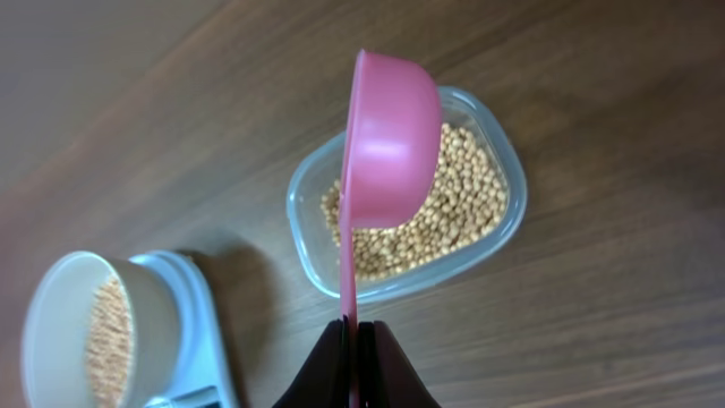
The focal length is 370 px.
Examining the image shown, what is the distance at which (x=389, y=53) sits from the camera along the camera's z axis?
34.3 cm

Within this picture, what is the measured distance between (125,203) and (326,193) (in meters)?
0.347

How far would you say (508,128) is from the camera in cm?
28.8

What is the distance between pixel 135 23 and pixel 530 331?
533 millimetres

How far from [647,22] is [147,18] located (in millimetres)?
505

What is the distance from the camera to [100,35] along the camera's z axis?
441 millimetres

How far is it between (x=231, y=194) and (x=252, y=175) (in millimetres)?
34

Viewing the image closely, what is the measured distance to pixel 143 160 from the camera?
48.8 cm

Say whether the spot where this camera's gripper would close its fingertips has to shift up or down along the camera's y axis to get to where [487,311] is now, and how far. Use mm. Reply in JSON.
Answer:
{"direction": "down", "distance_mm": 47}

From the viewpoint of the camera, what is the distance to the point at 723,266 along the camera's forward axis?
0.221 metres

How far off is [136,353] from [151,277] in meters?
0.078

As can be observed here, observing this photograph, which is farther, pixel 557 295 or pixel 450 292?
pixel 450 292

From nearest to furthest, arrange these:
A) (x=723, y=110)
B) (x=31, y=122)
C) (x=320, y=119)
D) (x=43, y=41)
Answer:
(x=723, y=110) → (x=320, y=119) → (x=43, y=41) → (x=31, y=122)

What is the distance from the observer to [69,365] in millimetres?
378

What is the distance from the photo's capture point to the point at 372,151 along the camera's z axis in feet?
0.400

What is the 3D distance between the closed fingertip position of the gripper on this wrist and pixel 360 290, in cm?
15.6

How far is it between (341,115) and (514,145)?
162 millimetres

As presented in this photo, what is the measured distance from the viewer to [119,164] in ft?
1.676

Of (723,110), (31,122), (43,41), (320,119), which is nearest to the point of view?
(723,110)

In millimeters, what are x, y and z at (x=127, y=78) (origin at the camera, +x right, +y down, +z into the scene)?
(-326, -175, 512)

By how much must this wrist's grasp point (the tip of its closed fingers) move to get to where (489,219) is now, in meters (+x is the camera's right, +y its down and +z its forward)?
(0.090, -0.024, 0.156)

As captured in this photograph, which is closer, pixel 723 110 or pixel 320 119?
pixel 723 110

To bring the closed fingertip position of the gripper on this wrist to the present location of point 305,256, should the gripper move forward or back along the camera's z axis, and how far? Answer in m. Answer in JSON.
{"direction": "forward", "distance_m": 0.174}

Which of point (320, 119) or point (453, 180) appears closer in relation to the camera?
point (453, 180)

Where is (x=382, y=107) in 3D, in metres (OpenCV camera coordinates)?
(0.008, -0.032, 0.122)

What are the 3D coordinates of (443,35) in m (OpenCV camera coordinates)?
(0.075, -0.148, 0.323)

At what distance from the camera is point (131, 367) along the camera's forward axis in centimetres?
29.2
